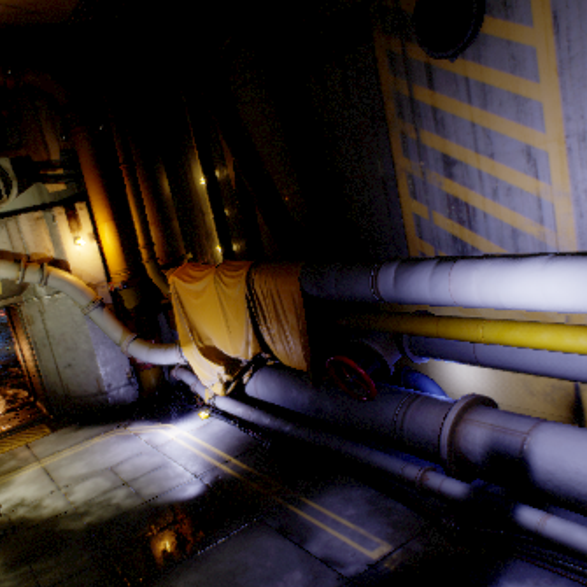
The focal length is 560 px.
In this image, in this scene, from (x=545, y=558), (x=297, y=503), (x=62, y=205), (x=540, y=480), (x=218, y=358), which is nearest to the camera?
(x=545, y=558)

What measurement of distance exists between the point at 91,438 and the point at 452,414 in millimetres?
6307

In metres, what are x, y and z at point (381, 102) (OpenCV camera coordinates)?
(1.02, -2.32, 7.11)

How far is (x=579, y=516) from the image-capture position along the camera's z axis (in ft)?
17.6

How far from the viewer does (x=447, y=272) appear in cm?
554

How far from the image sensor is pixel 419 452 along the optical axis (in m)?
6.41

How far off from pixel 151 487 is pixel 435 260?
15.3 feet

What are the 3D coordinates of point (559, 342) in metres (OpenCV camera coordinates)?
(2.18, 0.42, 4.96)

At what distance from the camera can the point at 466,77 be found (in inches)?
243

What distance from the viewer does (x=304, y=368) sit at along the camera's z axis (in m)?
8.02

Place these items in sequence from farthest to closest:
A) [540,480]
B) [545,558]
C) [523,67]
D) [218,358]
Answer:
1. [218,358]
2. [523,67]
3. [540,480]
4. [545,558]

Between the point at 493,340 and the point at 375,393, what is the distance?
67.5 inches

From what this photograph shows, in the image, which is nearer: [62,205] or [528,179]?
[528,179]

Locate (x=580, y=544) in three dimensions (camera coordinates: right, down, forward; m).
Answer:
(2.22, 1.98, 4.63)

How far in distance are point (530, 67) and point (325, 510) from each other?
16.0 feet

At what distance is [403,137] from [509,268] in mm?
2616

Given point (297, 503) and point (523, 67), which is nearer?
point (523, 67)

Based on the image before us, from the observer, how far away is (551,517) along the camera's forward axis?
4.90 meters

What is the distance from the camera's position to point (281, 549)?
554cm

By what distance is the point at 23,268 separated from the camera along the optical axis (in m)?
9.41

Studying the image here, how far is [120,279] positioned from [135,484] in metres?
4.42

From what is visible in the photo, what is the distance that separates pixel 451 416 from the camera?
19.6 ft
